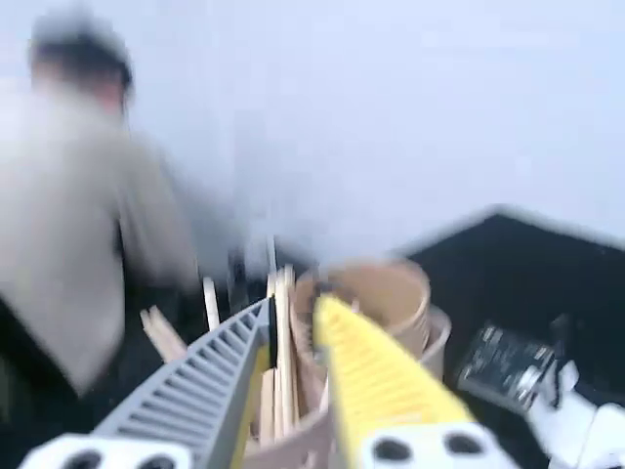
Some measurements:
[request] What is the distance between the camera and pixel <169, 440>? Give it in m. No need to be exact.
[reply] Approximately 0.08m.
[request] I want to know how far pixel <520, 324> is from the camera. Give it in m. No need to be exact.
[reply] Approximately 0.45m.
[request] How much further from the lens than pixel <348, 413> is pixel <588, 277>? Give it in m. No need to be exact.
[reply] Approximately 0.41m.
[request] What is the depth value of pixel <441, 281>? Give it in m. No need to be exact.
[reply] Approximately 0.52m.
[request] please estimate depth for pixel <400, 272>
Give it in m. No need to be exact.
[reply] Approximately 0.26m.
